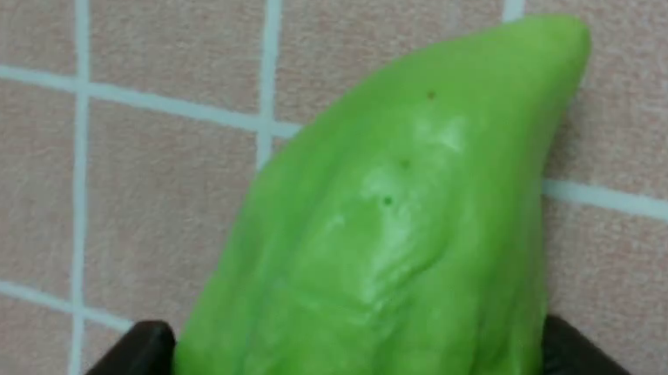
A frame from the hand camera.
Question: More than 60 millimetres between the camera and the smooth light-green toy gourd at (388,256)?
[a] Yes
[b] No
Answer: [a]

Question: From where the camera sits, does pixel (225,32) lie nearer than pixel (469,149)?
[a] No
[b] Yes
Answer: [a]

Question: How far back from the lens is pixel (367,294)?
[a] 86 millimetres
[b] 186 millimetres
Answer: [a]

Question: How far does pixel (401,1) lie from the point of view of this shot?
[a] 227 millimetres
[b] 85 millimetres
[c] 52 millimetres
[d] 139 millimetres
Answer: [d]

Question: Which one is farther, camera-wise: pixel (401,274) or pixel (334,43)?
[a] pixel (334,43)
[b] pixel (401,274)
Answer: [a]

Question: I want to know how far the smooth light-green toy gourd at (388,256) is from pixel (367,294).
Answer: 5 millimetres

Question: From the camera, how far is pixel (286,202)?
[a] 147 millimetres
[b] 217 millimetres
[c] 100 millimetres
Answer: [c]

